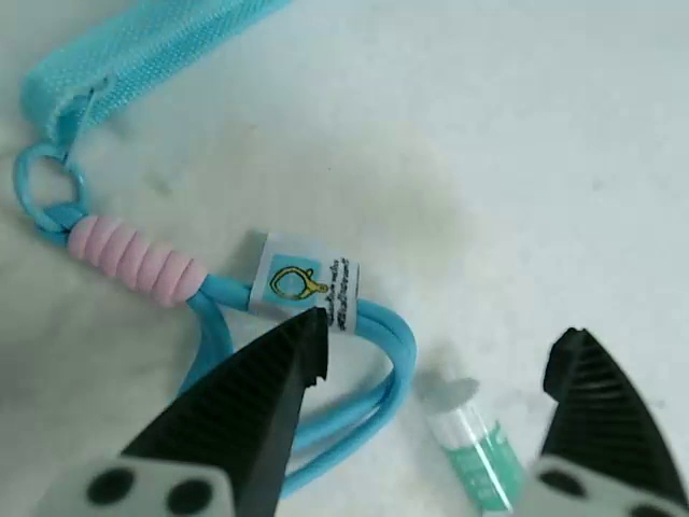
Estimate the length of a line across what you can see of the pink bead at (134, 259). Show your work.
True span ≈ 4.0 cm
Edges: (73, 227), (195, 291)
Apparent span = sqrt((195 - 73)^2 + (291 - 227)^2) = 138 px
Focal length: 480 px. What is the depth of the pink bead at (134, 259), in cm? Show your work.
Depth = focal length * true span / apparent span = 480 * 4.0 / 138 = 13.9 cm
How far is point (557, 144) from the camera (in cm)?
20.8
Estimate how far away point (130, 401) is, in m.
0.154
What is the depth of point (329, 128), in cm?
18.1
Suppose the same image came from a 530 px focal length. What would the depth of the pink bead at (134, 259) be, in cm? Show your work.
Depth = focal length * true span / apparent span = 530 * 4.0 / 138 = 15.4 cm
